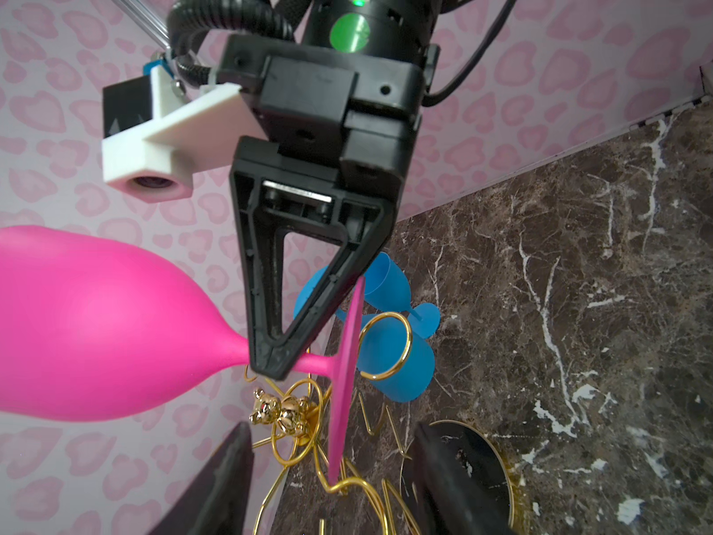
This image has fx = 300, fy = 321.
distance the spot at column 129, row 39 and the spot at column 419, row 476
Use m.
0.898 meters
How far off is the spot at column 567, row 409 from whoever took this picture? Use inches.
15.4 inches
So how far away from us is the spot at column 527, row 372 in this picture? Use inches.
17.3 inches
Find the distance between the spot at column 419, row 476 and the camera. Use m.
0.088 meters
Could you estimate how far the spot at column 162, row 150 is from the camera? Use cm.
13.3 centimeters
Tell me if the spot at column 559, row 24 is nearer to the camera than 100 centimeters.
yep
